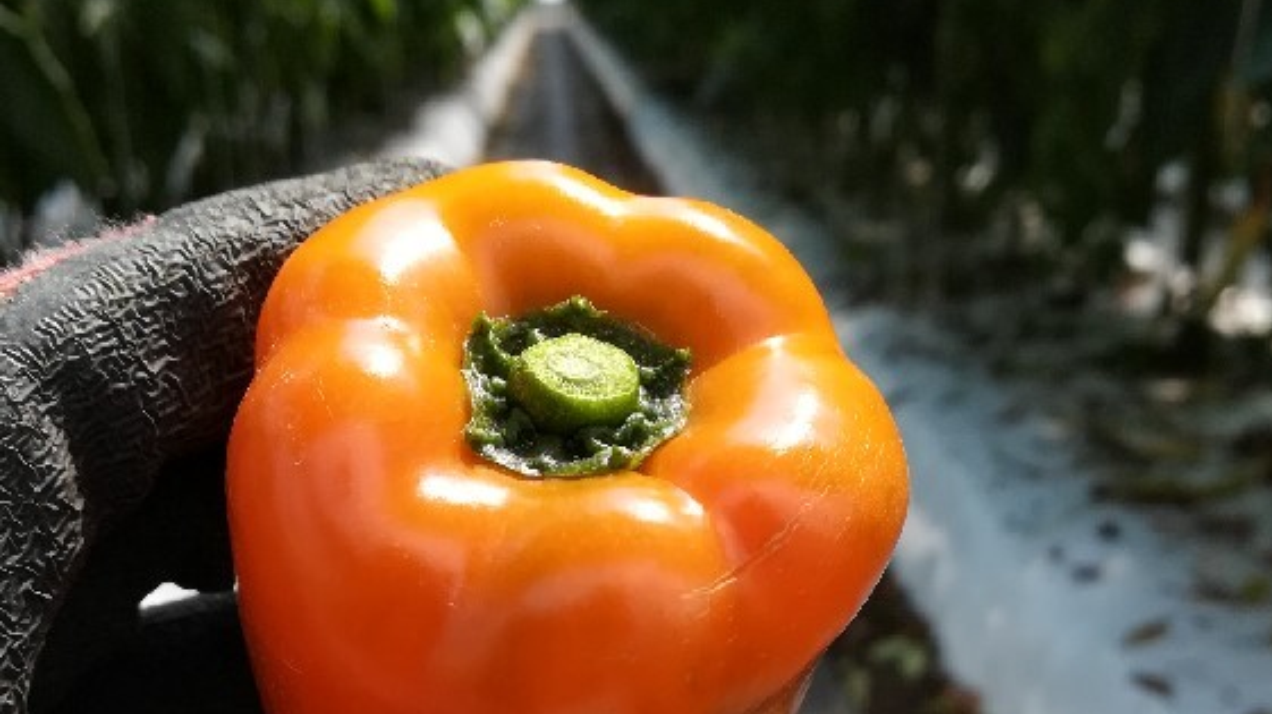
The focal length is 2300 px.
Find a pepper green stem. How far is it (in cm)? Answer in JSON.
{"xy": [570, 391], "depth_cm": 26.9}
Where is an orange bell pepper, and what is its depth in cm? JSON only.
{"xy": [540, 524], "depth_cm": 26.4}
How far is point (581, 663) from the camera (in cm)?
26.5
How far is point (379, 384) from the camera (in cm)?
26.8
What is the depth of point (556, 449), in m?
0.271
